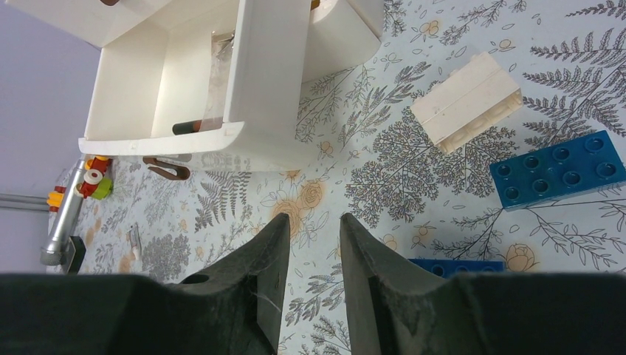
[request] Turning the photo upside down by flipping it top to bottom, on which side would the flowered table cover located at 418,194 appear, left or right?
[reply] Right
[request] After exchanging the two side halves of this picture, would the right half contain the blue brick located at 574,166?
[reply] No
